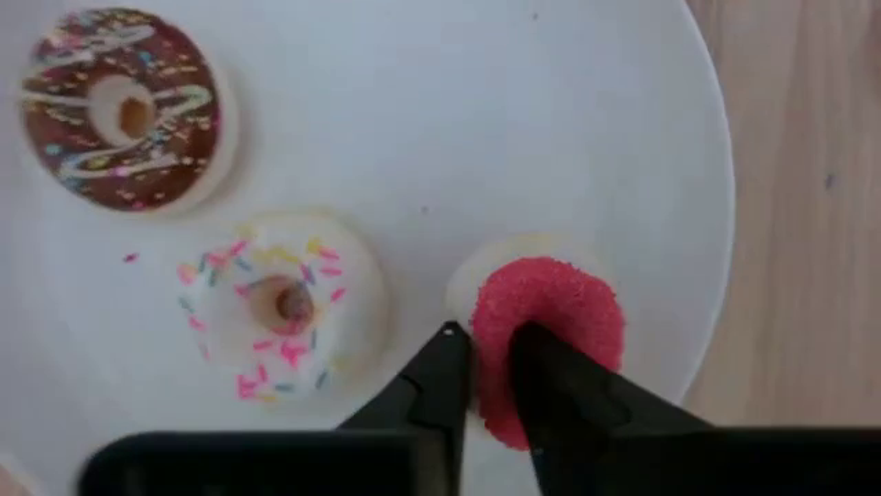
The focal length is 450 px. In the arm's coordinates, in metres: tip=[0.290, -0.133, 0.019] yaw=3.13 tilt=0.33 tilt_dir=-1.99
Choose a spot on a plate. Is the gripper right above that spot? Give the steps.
Plate: at (412, 138)
Spot straight below the gripper: (485, 330)
Error right in the image ≈ -0.017 m
Error up in the image ≈ 0.049 m
Image right, in the arm's axes = (cos(yaw), sin(yaw)) = (cos(3.13), sin(3.13)) = (-1.000, 0.012)
Image up, in the arm's axes = (-sin(yaw), cos(yaw)) = (-0.012, -1.000)
Move = error right · image right + error up · image up = -0.017 · (-1.000, 0.012) + 0.049 · (-0.012, -1.000) = (0.016, -0.049) m
New position = tip + move = (0.290, -0.133) + (0.016, -0.049) = (0.306, -0.182) m
Distance to move = √(0.016² + (-0.049)²) = 0.052 m
Lined up (within 0.02 m)? 0.052 ≥ 0.02, so no
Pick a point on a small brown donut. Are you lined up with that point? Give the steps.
Small brown donut: at (124, 112)
Spot straight below the gripper: (485, 330)
Error right in the image ≈ -0.085 m
Error up in the image ≈ 0.052 m
Image right, in the arm's axes = (cos(yaw), sin(yaw)) = (cos(3.13), sin(3.13)) = (-1.000, 0.012)
Image up, in the arm's axes = (-sin(yaw), cos(yaw)) = (-0.012, -1.000)
Move = error right · image right + error up · image up = -0.085 · (-1.000, 0.012) + 0.052 · (-0.012, -1.000) = (0.084, -0.053) m
New position = tip + move = (0.290, -0.133) + (0.084, -0.053) = (0.374, -0.186) m
Distance to move = √(0.084² + (-0.053)²) = 0.099 m
Lined up (within 0.02 m)? 0.099 ≥ 0.02, so no
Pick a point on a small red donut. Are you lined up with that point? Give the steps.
Small red donut: at (559, 331)
Spot straight below the gripper: (485, 330)
Error right in the image ≈ 0.013 m
Error up in the image ≈ 0.003 m
Image right, in the arm's axes = (cos(yaw), sin(yaw)) = (cos(3.13), sin(3.13)) = (-1.000, 0.012)
Image up, in the arm's axes = (-sin(yaw), cos(yaw)) = (-0.012, -1.000)
Move = error right · image right + error up · image up = 0.013 · (-1.000, 0.012) + 0.003 · (-0.012, -1.000) = (-0.013, -0.003) m
New position = tip + move = (0.290, -0.133) + (-0.013, -0.003) = (0.277, -0.136) m
Distance to move = √((-0.013)² + (-0.003)²) = 0.013 m
Lined up (within 0.02 m)? 0.013 < 0.02, so yes
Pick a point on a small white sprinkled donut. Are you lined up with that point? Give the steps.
Small white sprinkled donut: at (281, 303)
Spot straight below the gripper: (485, 330)
Error right in the image ≈ -0.050 m
Error up in the image ≈ 0.006 m
Image right, in the arm's axes = (cos(yaw), sin(yaw)) = (cos(3.13), sin(3.13)) = (-1.000, 0.012)
Image up, in the arm's axes = (-sin(yaw), cos(yaw)) = (-0.012, -1.000)
Move = error right · image right + error up · image up = -0.050 · (-1.000, 0.012) + 0.006 · (-0.012, -1.000) = (0.050, -0.007) m
New position = tip + move = (0.290, -0.133) + (0.050, -0.007) = (0.340, -0.140) m
Distance to move = √(0.050² + (-0.007)²) = 0.050 m
Lined up (within 0.02 m)? 0.050 ≥ 0.02, so no
